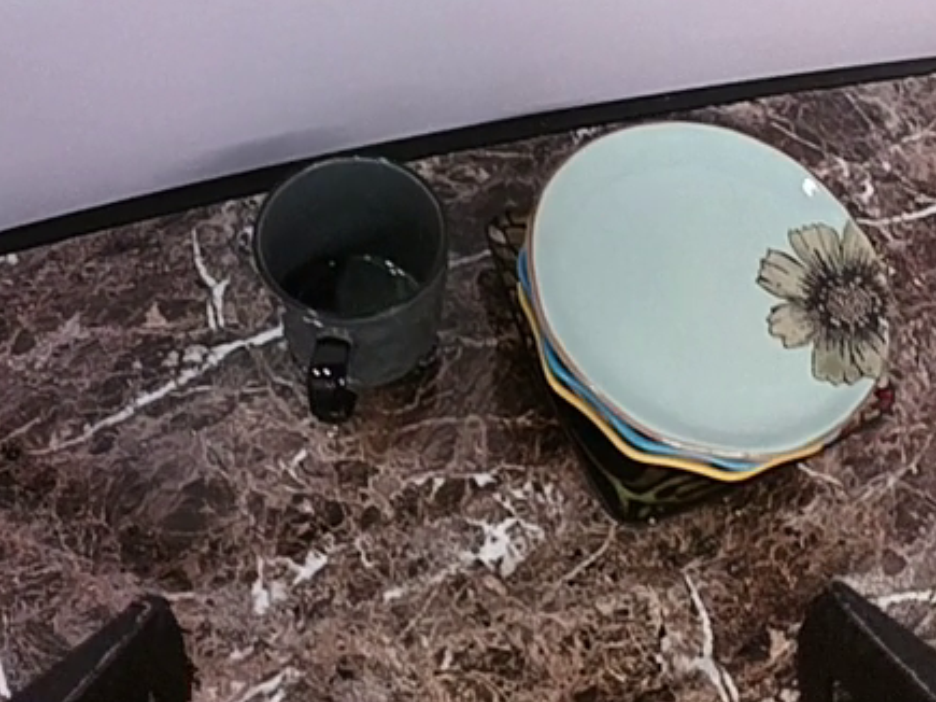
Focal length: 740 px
Prompt: As the picture shows it, must the pale teal plate at 708,289 be moved right or left so that it lines up with the unmoving gripper?
Response: left

Prompt: Does the dark grey mug at 351,242 appear to the left or to the right of the pale teal plate at 708,289 in the frame?
Response: left

